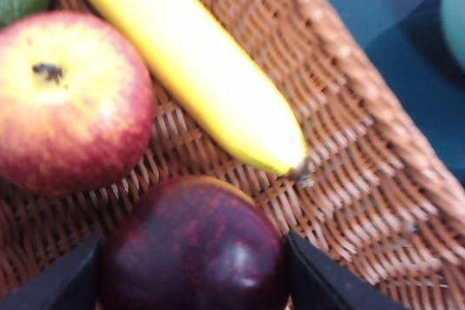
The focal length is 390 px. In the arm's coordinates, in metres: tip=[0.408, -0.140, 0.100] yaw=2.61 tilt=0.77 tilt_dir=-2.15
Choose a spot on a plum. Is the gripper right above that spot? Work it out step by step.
Plum: pixel (193, 268)
Going straight down, the gripper lands at: (198, 245)
Error right in the image ≈ -0.002 m
Error up in the image ≈ -0.010 m
Image right, in the arm's axes = (cos(yaw), sin(yaw)) = (cos(2.61), sin(2.61)) = (-0.862, 0.507)
Image up, in the arm's axes = (-sin(yaw), cos(yaw)) = (-0.507, -0.862)
Move = error right × image right + error up × image up = -0.002 × (-0.862, 0.507) + (-0.010) × (-0.507, -0.862) = (0.007, 0.008) m
Goal = tip + move = (0.408, -0.140) + (0.007, 0.008) = (0.415, -0.132) m
Length of the move = √(0.007² + 0.008²) = 0.011 m
Lined up (within 0.02 m)? 0.011 < 0.02, so yes
